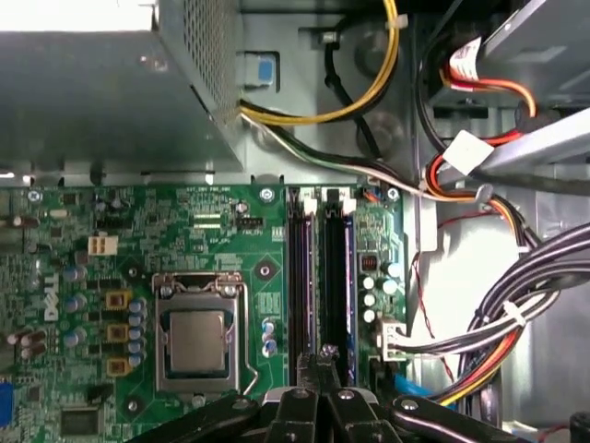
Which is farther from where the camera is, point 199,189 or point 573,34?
point 199,189

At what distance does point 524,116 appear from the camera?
0.462ft

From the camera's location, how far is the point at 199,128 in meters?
0.13

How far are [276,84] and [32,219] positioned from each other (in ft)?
0.53

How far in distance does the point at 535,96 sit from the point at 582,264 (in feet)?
0.35

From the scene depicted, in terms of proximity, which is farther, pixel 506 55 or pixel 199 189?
pixel 199 189

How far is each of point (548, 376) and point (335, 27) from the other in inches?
10.08

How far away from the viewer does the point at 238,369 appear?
20.2 centimetres

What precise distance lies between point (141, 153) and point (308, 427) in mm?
142

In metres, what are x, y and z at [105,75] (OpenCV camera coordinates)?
(-0.046, -0.037, 0.088)

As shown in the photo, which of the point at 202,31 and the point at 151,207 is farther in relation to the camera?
the point at 151,207

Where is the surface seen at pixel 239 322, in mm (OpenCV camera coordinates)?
(-31, 54, 205)

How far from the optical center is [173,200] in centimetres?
20.9

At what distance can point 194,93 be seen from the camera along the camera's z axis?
101 millimetres

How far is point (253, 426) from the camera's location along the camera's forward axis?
0.293ft

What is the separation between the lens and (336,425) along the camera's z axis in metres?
0.09

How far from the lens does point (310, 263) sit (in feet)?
0.67

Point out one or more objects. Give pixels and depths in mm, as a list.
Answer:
- green motherboard (112, 278): 206 mm
- CPU socket (198, 342): 200 mm
